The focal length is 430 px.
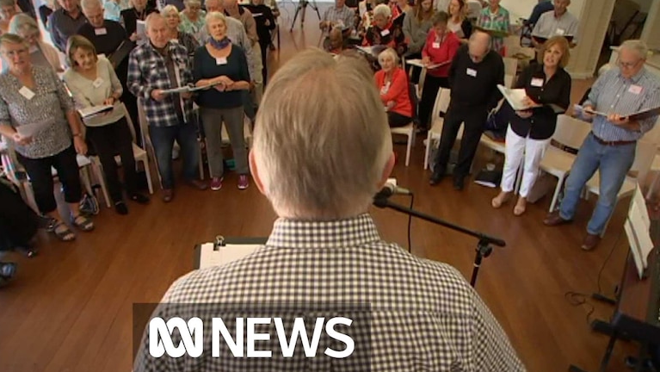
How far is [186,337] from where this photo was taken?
68 cm

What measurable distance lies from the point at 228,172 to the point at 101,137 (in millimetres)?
1259

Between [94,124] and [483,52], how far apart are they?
3231 millimetres

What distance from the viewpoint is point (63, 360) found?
247 centimetres

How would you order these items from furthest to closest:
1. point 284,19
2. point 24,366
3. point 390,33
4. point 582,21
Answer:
point 284,19, point 582,21, point 390,33, point 24,366

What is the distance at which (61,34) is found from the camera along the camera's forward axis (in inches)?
170

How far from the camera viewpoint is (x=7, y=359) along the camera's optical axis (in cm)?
247

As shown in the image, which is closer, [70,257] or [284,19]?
[70,257]

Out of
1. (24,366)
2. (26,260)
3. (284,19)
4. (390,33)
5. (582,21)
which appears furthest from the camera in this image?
(284,19)

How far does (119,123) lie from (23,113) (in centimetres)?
73

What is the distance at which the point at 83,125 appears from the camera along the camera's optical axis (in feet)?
11.1

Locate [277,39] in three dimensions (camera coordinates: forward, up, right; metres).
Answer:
(9.36, 3.15, -1.12)

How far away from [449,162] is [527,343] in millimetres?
2384

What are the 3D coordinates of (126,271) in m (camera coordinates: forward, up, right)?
(3.13, -0.61, -1.45)

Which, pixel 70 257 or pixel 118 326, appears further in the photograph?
pixel 70 257

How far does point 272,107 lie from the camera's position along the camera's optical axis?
0.68 m

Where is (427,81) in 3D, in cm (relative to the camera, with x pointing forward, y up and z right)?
(513, 124, 116)

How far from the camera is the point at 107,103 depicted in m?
3.42

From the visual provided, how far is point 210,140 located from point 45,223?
1.44 m

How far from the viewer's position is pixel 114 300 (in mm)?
2883

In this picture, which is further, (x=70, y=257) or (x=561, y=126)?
(x=561, y=126)

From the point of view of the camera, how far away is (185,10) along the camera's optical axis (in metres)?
4.71

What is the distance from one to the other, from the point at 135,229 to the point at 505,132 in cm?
349
